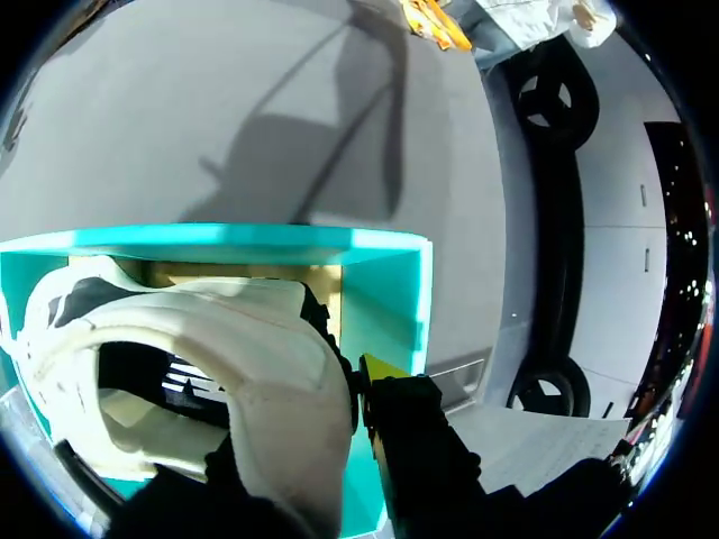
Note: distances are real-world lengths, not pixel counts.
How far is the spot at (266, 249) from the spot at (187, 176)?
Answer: about 171 mm
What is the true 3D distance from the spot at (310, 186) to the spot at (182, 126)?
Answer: about 171 mm
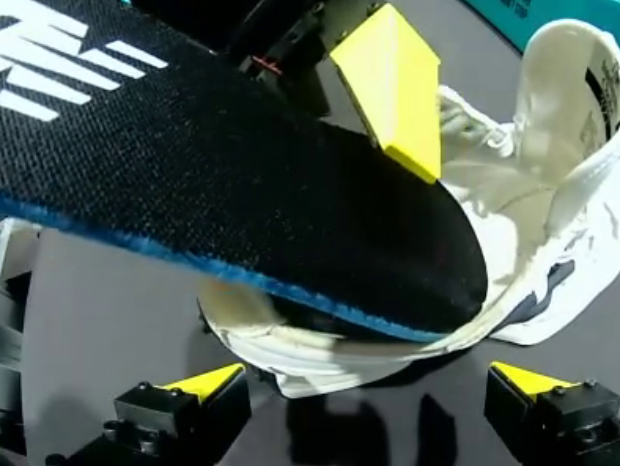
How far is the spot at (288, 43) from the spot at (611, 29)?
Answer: about 393 mm
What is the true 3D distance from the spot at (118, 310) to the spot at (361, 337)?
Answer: about 208 mm
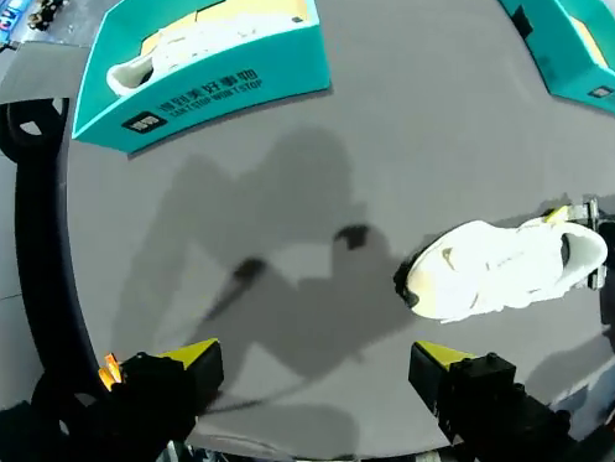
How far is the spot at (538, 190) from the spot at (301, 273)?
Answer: about 383 mm
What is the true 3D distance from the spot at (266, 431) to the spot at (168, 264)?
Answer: about 334 mm
